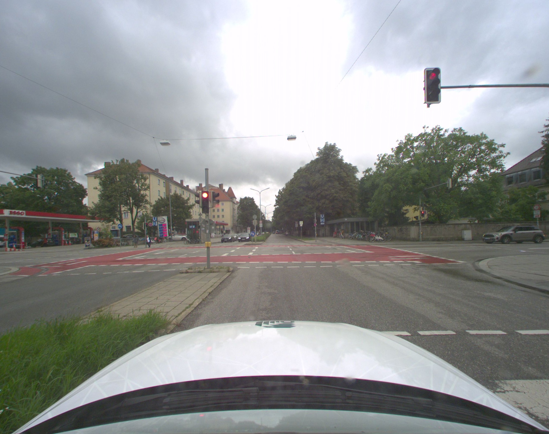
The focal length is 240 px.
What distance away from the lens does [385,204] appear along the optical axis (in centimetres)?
3120

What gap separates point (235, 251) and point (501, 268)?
52.3 feet

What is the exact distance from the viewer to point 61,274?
1019 centimetres

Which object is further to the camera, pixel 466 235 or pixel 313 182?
pixel 313 182

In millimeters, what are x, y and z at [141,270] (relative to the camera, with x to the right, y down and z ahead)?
(-5778, 2317, 10210)

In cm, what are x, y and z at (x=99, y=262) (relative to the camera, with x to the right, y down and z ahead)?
(-1074, 278, 1444)

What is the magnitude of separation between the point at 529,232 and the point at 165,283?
93.9ft

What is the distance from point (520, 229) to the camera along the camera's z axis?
21073 mm

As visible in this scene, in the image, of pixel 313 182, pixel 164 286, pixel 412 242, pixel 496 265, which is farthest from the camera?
pixel 313 182

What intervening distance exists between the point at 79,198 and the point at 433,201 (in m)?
86.1

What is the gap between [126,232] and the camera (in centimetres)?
5361

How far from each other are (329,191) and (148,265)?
38622mm

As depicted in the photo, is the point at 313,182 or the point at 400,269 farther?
the point at 313,182

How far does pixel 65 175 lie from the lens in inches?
2352

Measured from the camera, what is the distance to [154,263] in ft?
41.8

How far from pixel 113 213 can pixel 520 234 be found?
156 feet

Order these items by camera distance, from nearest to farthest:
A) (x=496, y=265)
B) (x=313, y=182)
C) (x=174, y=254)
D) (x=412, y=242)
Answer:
(x=496, y=265)
(x=174, y=254)
(x=412, y=242)
(x=313, y=182)

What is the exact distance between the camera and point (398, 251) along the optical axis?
15782 mm

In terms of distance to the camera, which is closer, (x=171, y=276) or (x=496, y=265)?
(x=171, y=276)

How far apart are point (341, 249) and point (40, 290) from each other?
56.2 ft

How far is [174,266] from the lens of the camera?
444 inches

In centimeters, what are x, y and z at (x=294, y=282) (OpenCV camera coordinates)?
(59, 194, 705)

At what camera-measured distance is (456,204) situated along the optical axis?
2613 centimetres
